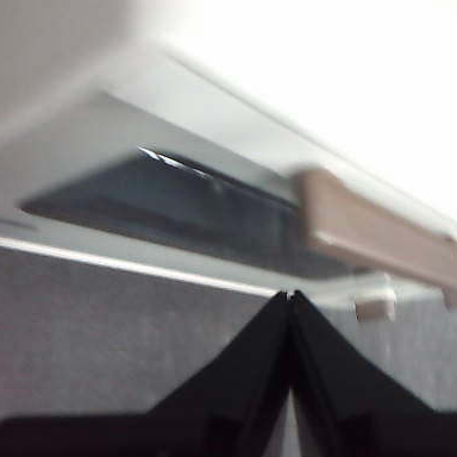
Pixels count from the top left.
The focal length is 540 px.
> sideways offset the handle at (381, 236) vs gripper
My estimate is 0.04 metres to the right.
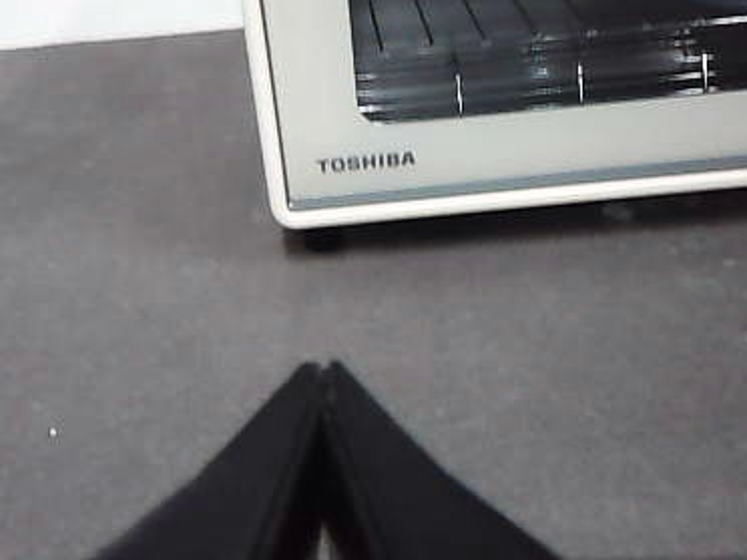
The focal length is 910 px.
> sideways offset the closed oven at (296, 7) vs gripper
My estimate is 0.01 metres to the left.
